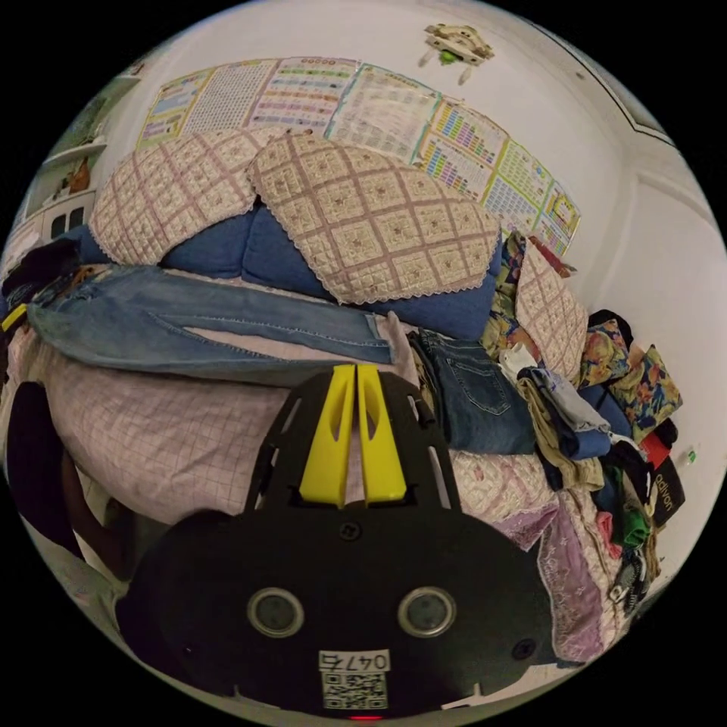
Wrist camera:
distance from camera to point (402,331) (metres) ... 0.59
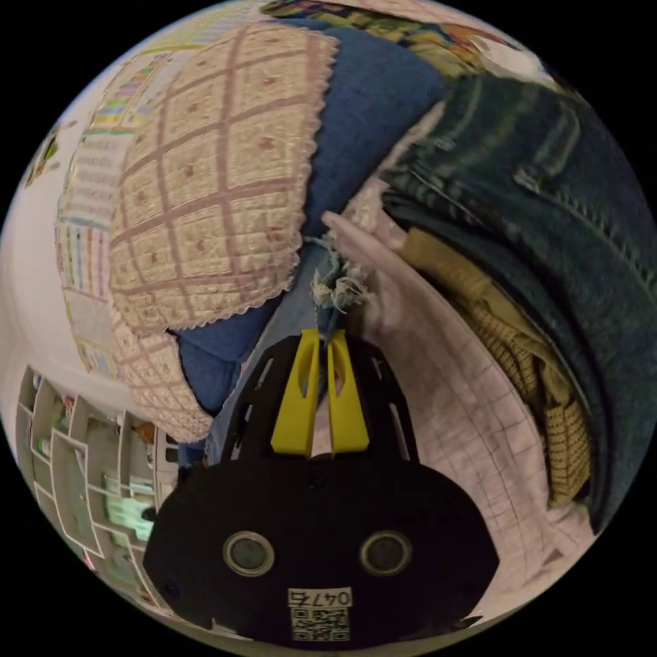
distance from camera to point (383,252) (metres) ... 0.15
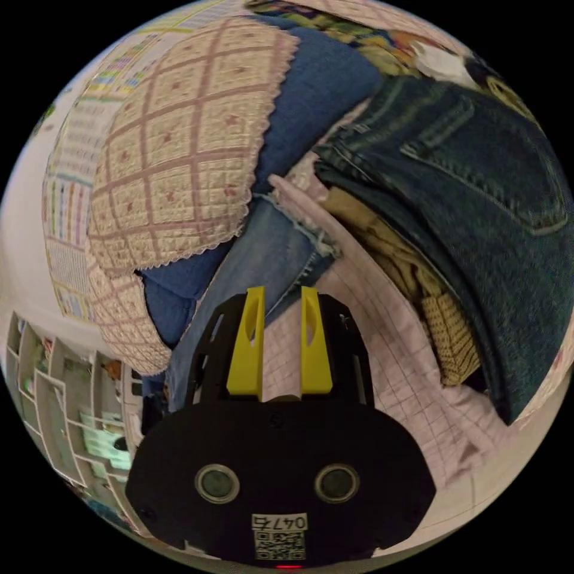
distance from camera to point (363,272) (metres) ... 0.14
